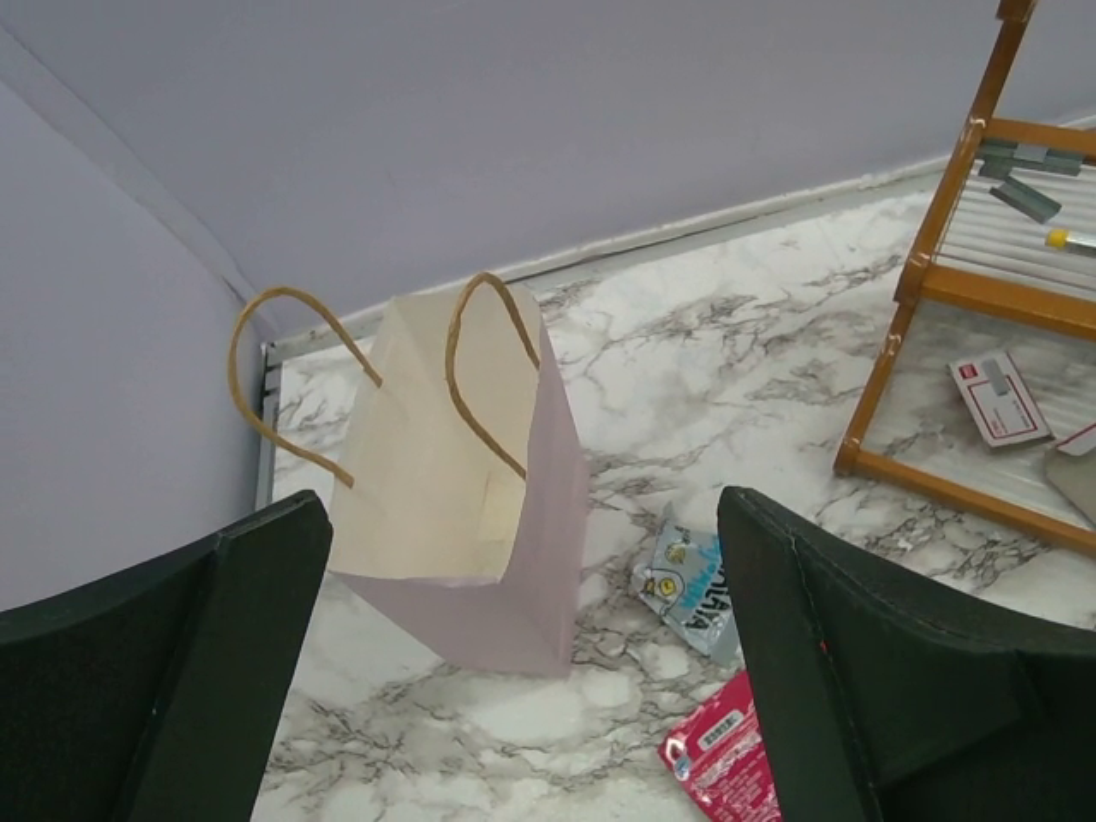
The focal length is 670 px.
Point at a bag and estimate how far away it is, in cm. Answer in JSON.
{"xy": [463, 488], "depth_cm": 48.8}
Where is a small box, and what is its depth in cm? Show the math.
Pixel: (1002, 406)
Edges: (977, 356), (1020, 442)
Size in pixels = √((1020 - 977)² + (442 - 356)²) = 96 px
True size ≈ 6.6 cm
Distance = focal length · true size / size in pixels = 670 · 6.6 / 96 = 46.1 cm
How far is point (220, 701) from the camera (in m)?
0.10
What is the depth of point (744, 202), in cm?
63.0
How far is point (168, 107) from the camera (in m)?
0.48
